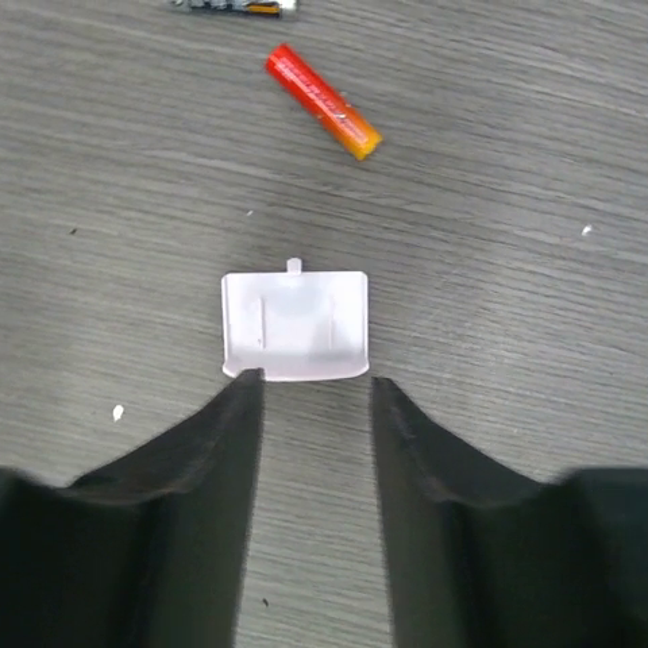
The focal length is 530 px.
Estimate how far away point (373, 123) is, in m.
0.171
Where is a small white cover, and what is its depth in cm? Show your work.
Pixel: (293, 323)
Edge pixels: (223, 321), (368, 318)
Apparent size = √((368 - 223)² + (321 - 318)²) = 145 px
Real size ≈ 4.9 cm
Depth = focal length · real size / apparent size = 530 · 4.9 / 145 = 17.9 cm
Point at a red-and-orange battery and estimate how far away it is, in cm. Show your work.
Pixel: (320, 100)
Edge pixels: (272, 51), (371, 150)
Apparent size = √((371 - 272)² + (150 - 51)²) = 140 px
Real size ≈ 4.2 cm
Depth = focal length · real size / apparent size = 530 · 4.2 / 140 = 15.9 cm
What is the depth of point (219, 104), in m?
0.170
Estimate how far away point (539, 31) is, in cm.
16.7
